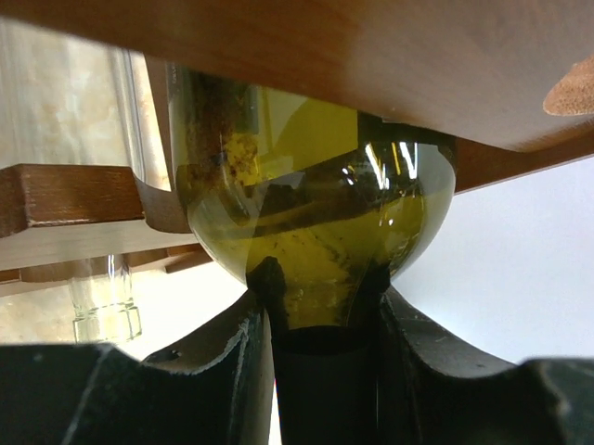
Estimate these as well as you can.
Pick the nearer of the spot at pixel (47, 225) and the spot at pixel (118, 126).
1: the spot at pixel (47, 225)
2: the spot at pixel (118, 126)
1
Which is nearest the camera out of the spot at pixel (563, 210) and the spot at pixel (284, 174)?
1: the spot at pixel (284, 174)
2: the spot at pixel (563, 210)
1
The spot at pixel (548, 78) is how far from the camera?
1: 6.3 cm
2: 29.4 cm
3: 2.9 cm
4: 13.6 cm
1
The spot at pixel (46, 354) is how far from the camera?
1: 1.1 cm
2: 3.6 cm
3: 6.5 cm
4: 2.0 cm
2
